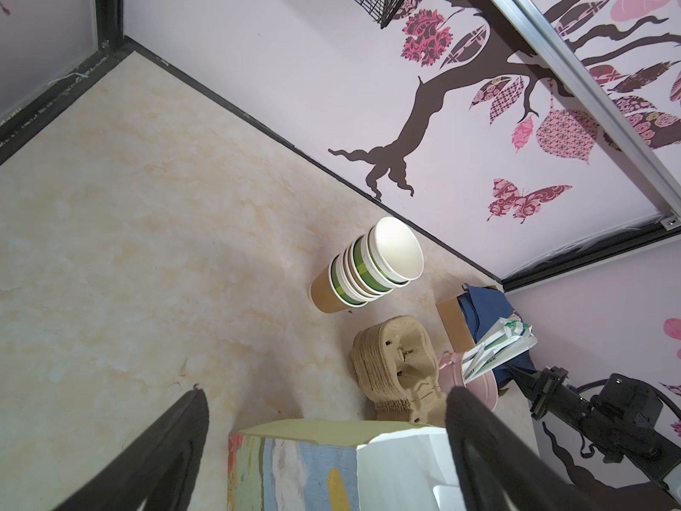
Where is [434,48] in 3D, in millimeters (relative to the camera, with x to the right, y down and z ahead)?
(164, -341, 498)

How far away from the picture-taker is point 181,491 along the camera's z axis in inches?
3.18

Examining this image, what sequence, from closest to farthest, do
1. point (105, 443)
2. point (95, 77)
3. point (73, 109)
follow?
point (105, 443), point (73, 109), point (95, 77)

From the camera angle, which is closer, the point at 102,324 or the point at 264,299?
the point at 102,324

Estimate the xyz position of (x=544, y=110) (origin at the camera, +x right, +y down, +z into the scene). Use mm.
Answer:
(394, -265, 568)

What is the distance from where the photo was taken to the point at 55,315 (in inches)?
12.04

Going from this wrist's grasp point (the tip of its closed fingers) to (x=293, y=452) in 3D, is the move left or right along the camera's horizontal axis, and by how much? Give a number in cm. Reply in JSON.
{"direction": "left", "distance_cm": 3.1}

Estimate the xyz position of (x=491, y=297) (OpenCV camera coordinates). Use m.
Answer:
(0.379, 0.097, 0.749)

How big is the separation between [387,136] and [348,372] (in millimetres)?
470

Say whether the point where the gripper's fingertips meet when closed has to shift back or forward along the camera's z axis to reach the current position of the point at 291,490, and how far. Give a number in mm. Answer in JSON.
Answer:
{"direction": "forward", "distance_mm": 128}

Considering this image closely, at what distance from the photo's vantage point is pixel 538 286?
93.3cm

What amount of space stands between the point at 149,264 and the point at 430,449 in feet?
1.28

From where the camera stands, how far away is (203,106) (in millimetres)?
533

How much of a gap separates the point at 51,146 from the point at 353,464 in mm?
510

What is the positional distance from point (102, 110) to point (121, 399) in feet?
1.31

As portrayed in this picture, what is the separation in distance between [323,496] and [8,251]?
0.41m

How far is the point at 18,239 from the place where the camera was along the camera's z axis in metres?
0.31

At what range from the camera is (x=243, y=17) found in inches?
18.68

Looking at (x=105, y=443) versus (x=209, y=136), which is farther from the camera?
(x=209, y=136)

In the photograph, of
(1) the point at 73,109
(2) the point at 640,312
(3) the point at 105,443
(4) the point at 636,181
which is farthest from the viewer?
(2) the point at 640,312

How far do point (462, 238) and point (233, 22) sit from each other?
0.76 metres

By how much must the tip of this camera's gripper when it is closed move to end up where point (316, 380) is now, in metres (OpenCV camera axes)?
(-0.034, 0.138, 0.363)

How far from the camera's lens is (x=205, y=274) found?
41.9cm

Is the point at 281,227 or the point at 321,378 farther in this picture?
the point at 281,227

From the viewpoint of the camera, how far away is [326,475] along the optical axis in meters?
0.19

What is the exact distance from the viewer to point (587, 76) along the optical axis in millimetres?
471

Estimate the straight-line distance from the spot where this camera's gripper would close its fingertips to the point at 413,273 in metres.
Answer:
0.30
